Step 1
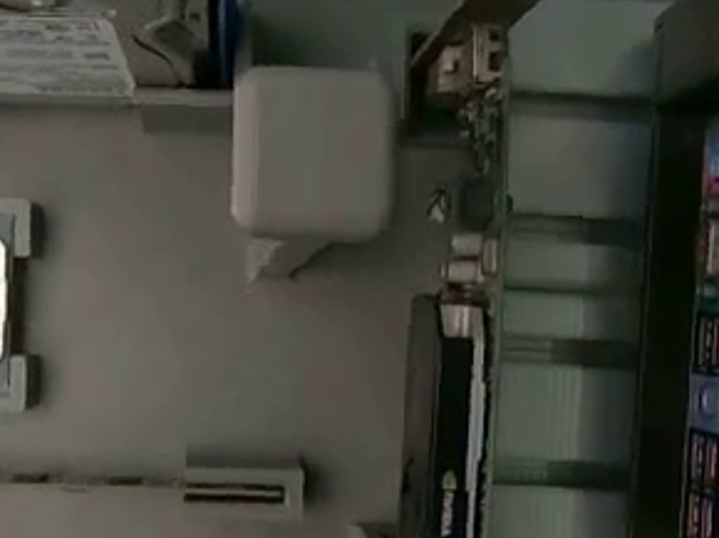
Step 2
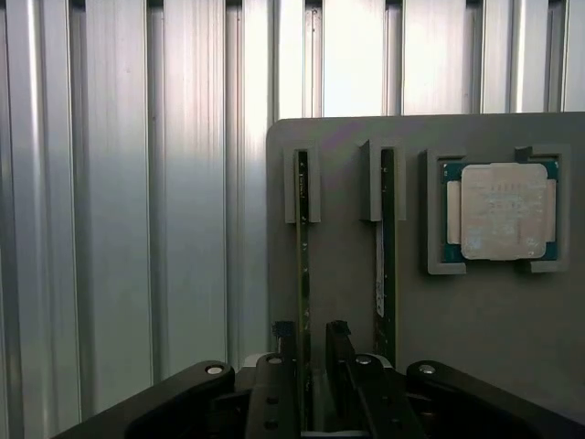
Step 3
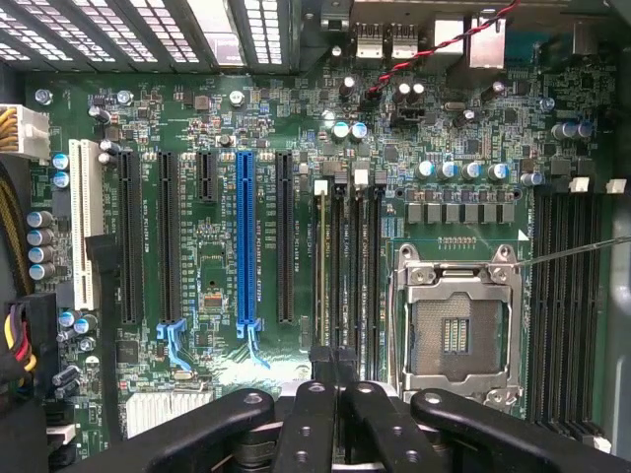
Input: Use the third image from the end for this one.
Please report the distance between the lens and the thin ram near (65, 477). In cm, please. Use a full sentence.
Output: From the look of it, the thin ram near (65, 477) is 29 cm from the camera.
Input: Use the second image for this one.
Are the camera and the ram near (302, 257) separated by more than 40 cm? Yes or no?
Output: no
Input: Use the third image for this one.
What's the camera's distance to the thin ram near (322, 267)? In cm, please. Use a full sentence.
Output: The camera is separated from the thin ram near (322, 267) by 21 cm.
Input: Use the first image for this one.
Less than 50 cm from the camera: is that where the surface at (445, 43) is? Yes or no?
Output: yes
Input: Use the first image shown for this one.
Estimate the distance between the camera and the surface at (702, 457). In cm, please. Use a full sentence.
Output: The image puts the surface at (702, 457) at a depth of 30 cm.
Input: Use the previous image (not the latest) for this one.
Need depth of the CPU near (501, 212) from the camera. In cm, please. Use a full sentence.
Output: The estimated depth of the CPU near (501, 212) from the camera is 16 cm.
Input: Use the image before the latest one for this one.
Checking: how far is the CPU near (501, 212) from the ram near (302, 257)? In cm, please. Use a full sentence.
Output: As the crow flies, the CPU near (501, 212) to the ram near (302, 257) is 9 cm.
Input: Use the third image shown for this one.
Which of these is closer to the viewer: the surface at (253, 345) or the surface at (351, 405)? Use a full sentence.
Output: Comparing the surface at (253, 345) with the surface at (351, 405), the nearer to the camera is the surface at (351, 405).
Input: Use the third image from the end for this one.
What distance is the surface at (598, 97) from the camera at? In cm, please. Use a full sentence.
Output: In camera coordinates, the surface at (598, 97) has a depth of 33 cm.
